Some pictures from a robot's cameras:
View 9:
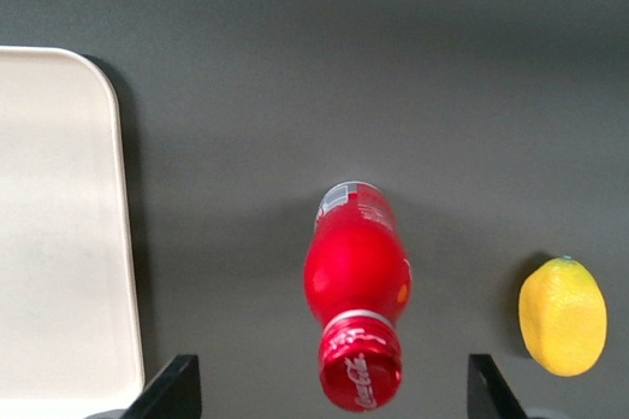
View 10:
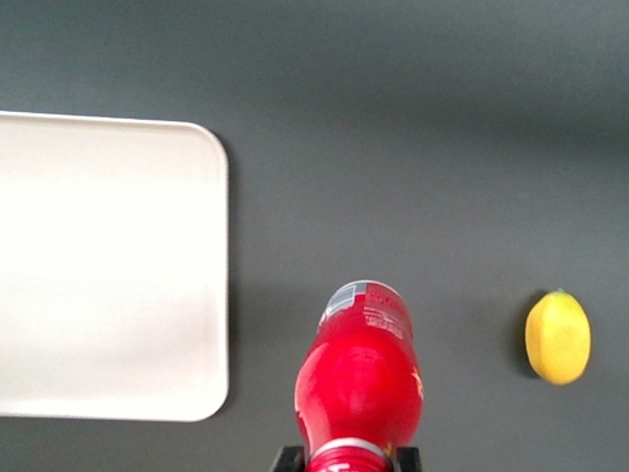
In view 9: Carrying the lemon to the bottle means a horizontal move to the left in the frame.
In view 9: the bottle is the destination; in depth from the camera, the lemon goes closer
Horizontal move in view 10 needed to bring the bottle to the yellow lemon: right.
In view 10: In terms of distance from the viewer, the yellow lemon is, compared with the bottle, farther.
